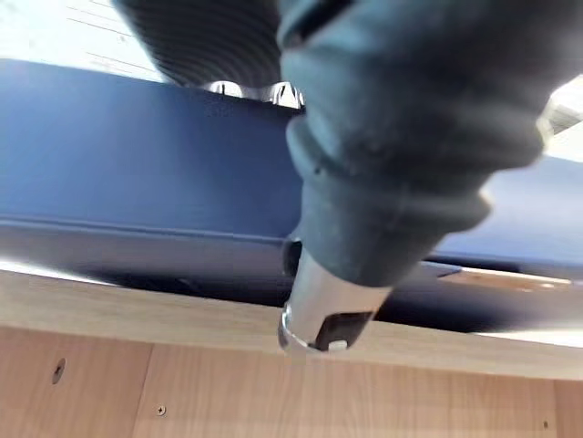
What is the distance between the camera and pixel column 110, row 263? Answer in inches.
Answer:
roughly 3.2 in
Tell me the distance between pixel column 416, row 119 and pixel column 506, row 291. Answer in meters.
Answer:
roughly 0.082 m
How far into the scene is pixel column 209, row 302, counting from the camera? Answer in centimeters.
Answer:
roughly 10.2 cm
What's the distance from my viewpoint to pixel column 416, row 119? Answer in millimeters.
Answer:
roughly 39 mm
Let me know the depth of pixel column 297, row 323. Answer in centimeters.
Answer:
roughly 7.7 cm
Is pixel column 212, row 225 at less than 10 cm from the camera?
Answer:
yes
